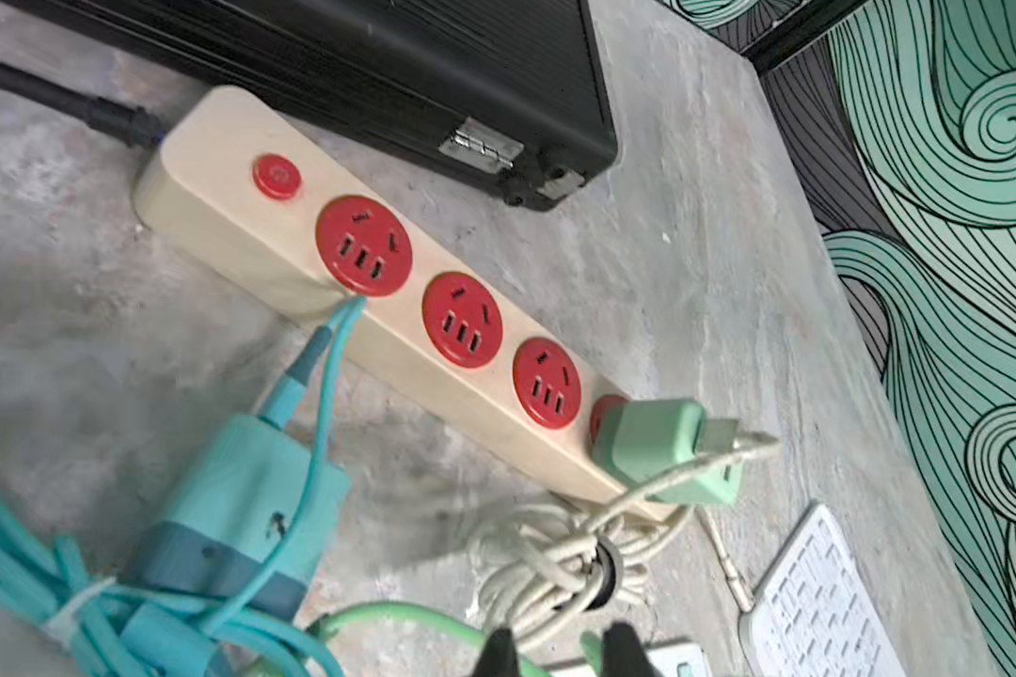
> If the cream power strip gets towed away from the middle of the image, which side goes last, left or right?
right
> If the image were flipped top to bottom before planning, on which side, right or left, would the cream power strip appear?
left
